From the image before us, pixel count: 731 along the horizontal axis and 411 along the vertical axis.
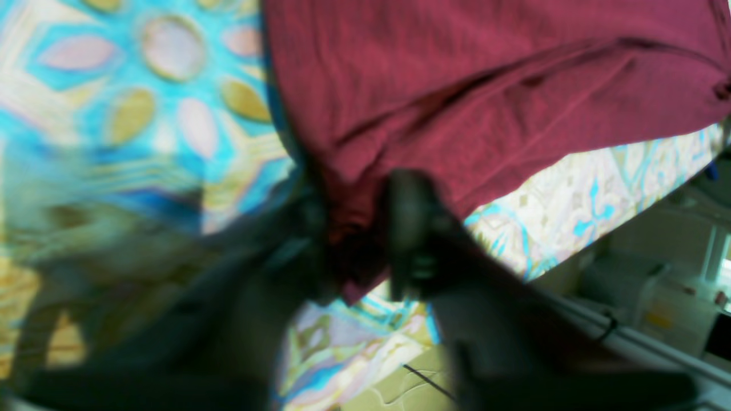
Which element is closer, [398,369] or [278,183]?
[278,183]

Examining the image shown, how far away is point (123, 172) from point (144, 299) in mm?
33

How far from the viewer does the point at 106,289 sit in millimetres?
73

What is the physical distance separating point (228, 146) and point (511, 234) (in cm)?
13.7

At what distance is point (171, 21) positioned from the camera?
65 millimetres

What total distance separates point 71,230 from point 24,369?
3.5 centimetres

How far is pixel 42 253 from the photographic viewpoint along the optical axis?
0.065 m

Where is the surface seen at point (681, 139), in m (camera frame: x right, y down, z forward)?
(0.265, -0.059, 0.261)

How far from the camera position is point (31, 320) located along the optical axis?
6.7 centimetres

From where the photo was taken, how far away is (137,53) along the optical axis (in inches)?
2.49

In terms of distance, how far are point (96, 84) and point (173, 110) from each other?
14 millimetres

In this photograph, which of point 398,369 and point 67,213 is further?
point 398,369

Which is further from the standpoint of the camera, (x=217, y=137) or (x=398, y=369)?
(x=398, y=369)

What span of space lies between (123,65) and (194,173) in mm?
25

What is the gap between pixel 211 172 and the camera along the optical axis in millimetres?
77

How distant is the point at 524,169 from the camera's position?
137 millimetres

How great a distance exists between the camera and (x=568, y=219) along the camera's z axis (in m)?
0.189

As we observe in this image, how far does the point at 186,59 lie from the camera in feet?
0.223

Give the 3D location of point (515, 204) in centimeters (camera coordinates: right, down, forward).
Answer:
(7.1, -0.2, 15.2)

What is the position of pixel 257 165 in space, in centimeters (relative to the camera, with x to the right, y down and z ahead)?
(-3.0, -1.1, 8.3)

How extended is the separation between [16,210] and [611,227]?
30.4 centimetres
